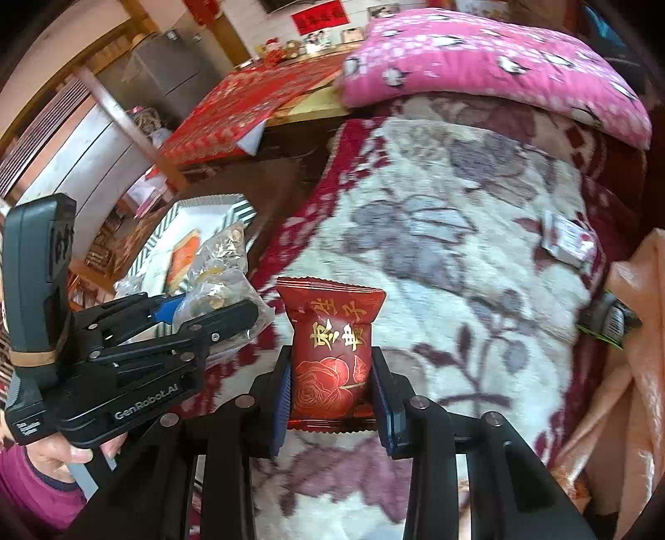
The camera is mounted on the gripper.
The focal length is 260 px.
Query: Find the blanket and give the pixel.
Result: (513, 239)
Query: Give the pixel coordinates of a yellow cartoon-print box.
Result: no yellow cartoon-print box in view
